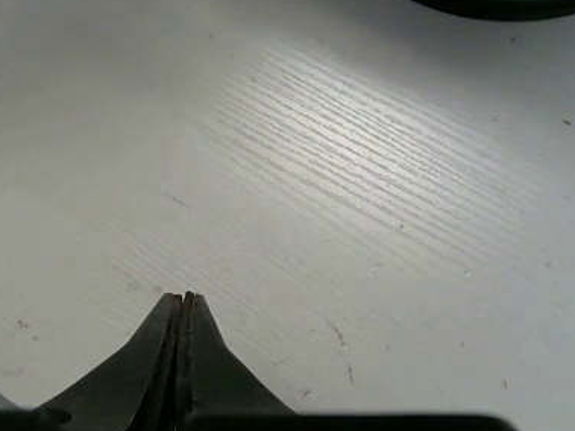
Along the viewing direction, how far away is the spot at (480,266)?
323 millimeters.

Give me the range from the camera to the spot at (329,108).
335 millimeters.

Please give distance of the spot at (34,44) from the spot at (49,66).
17 millimeters.

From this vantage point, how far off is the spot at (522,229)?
323 millimeters.

